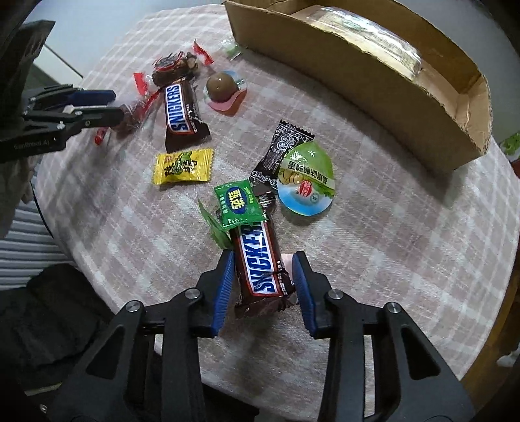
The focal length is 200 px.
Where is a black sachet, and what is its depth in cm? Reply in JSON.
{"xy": [279, 150], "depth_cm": 13.6}
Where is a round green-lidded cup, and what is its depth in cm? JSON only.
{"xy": [306, 180], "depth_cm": 12.2}
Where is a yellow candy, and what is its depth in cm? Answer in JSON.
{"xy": [183, 165], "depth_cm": 14.4}
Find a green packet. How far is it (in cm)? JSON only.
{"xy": [238, 203], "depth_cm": 12.2}
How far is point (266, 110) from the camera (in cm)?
15.5
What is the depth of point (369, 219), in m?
0.13
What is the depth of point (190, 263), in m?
0.14
